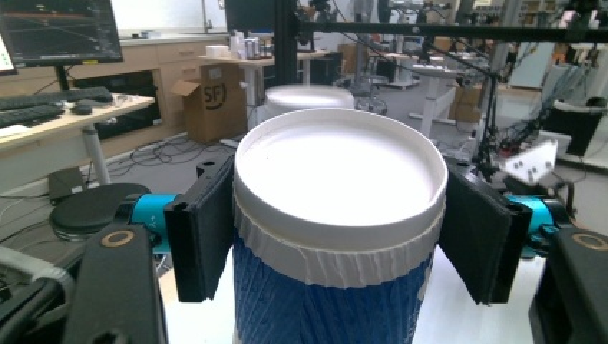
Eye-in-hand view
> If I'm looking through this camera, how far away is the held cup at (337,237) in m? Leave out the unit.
0.07
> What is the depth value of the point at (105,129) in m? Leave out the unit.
2.33
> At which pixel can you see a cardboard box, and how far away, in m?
(208,101), 2.50 meters
